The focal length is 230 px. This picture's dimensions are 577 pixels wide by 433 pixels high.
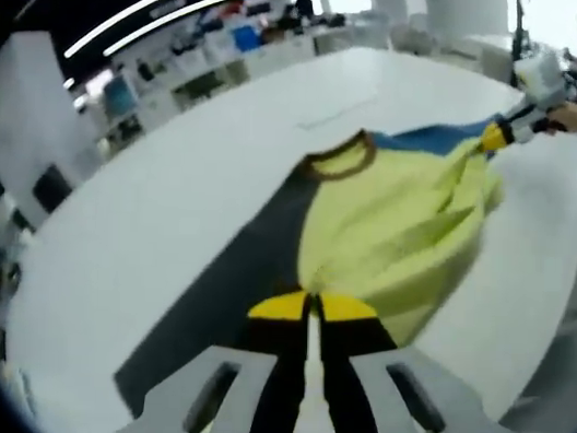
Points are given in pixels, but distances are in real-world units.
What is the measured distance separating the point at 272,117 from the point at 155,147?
16.72 inches

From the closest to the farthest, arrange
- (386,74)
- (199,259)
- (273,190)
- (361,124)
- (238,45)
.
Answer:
1. (199,259)
2. (273,190)
3. (361,124)
4. (386,74)
5. (238,45)

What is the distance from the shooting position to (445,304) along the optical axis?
0.608ft

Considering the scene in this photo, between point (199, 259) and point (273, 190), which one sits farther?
point (273, 190)

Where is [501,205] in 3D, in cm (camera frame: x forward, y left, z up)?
(22.6, -29.8, 0.8)

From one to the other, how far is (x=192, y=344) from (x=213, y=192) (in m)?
0.265

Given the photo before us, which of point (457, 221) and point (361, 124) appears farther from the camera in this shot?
point (361, 124)

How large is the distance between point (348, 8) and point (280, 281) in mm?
5545

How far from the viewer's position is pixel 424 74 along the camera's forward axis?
572 millimetres

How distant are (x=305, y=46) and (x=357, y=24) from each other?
0.712m

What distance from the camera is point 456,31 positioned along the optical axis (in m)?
2.318

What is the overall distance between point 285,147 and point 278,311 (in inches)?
15.52

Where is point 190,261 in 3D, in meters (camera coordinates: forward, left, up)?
(0.316, 0.143, -0.068)

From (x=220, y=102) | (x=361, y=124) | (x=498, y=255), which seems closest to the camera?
(x=498, y=255)

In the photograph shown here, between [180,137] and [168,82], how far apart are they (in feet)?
6.245

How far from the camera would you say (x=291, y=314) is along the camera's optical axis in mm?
93

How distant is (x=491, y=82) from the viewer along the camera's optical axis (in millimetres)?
466

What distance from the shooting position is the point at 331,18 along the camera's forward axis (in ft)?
6.967

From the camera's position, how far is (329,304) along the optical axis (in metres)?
0.101

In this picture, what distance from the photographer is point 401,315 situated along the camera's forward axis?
0.195m

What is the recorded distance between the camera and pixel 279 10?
3.631 meters

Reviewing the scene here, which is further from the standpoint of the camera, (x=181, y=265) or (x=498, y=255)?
(x=181, y=265)

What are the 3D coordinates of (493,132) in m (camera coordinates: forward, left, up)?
(0.224, -0.297, 0.116)
